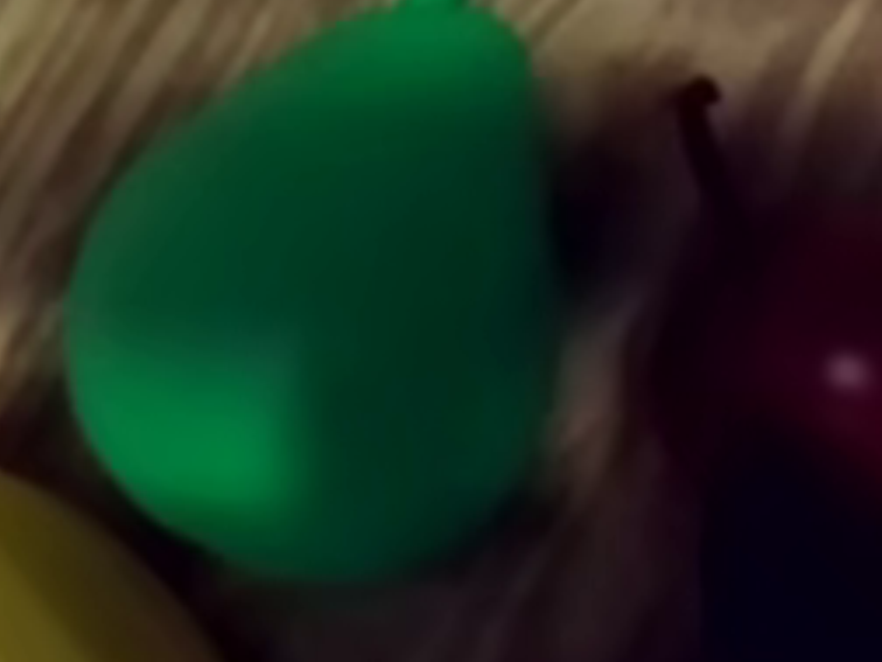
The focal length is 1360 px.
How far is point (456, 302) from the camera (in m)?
0.167
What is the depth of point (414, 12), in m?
0.198
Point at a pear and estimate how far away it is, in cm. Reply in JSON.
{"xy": [316, 281], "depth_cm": 16.3}
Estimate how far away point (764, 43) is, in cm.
20.5
